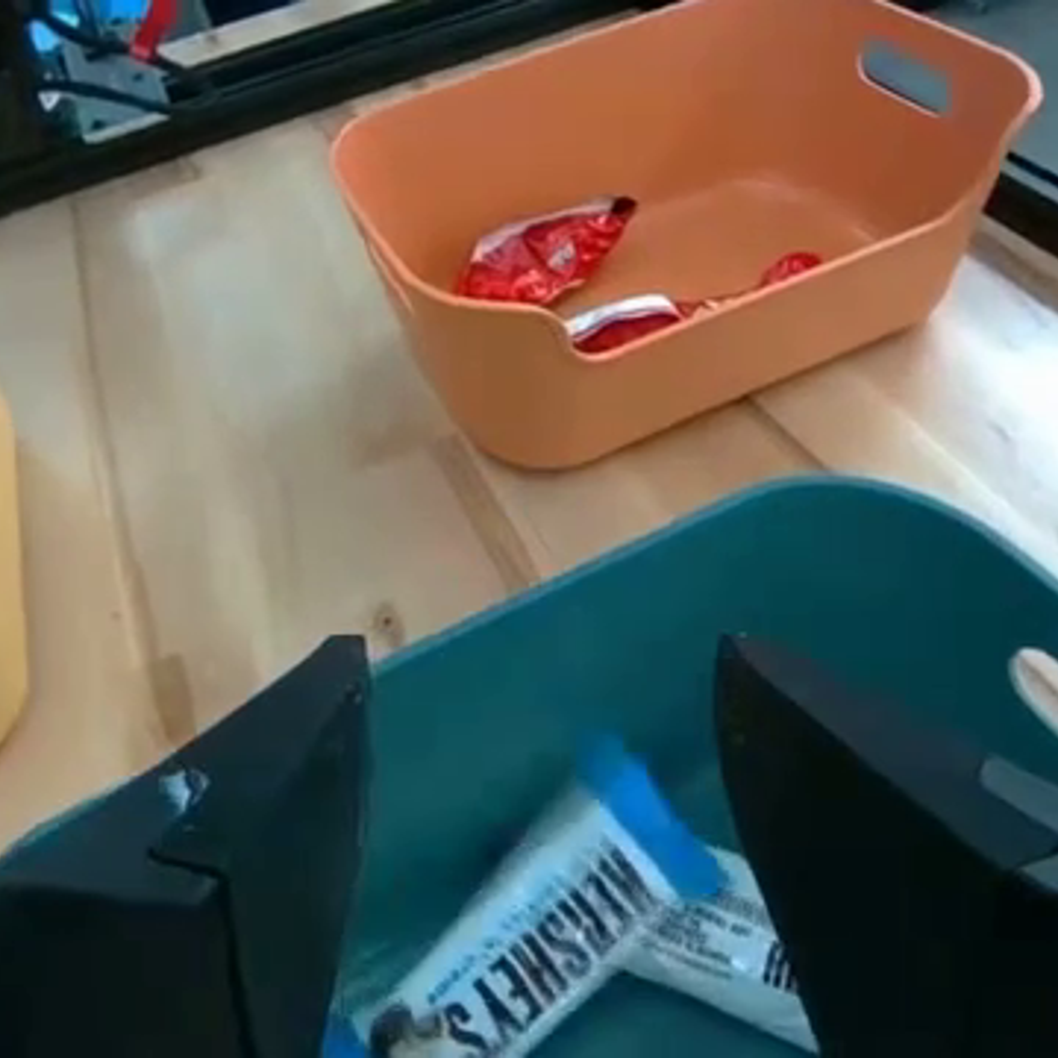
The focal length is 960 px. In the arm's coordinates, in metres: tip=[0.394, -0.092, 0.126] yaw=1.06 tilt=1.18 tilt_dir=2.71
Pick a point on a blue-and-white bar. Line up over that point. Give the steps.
Blue-and-white bar: pixel (568, 912)
Where the gripper would land: (640, 1054)
Error right in the image: about -0.011 m
Error up in the image: about 0.020 m
Image right, in the arm's axes = (cos(yaw), sin(yaw)) = (cos(1.06), sin(1.06)) = (0.489, 0.872)
Image up, in the arm's axes = (-sin(yaw), cos(yaw)) = (-0.872, 0.489)
Move = error right * image right + error up * image up = -0.011 * (0.489, 0.872) + 0.020 * (-0.872, 0.489) = (-0.023, 0.000) m
Target = tip + move = (0.394, -0.092) + (-0.023, 0.000) = (0.371, -0.092) m
Distance to move = sqrt((-0.023)^2 + 0.000^2) = 0.023 m
Already lined up (within 0.02 m)? 0.023 >= 0.02, so no
